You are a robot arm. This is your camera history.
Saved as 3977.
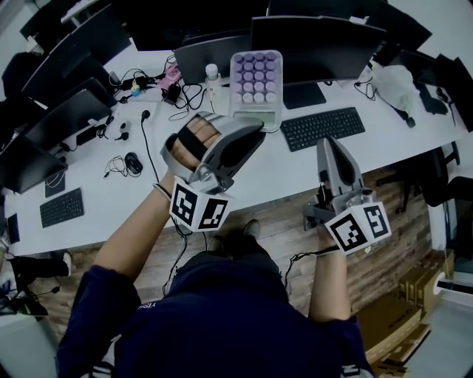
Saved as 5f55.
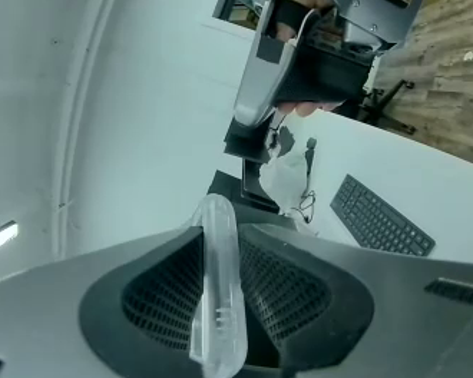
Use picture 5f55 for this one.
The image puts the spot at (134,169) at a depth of 2.40 metres.
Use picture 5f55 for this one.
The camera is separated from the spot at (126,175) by 2.44 metres.
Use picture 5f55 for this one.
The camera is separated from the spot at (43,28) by 1.30 metres.
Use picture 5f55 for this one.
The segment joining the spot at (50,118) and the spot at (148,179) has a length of 1.52 metres.
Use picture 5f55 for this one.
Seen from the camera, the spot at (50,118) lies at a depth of 2.06 metres.
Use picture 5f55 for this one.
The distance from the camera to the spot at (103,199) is 2.62 metres.
